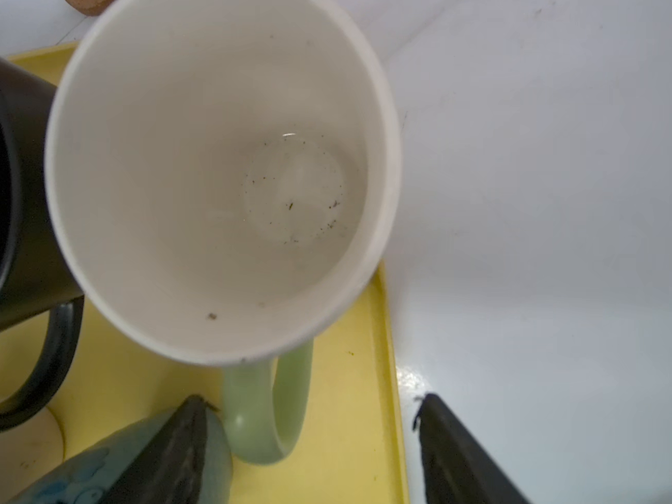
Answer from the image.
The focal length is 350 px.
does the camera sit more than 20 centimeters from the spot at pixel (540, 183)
no

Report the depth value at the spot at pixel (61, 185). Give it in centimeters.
7.6 centimeters

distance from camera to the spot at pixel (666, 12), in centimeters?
15.8 centimeters

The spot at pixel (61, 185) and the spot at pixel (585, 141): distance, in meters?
0.204 meters

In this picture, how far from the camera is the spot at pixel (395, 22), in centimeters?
16.5 centimeters

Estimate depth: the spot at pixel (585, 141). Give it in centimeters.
16.6 centimeters

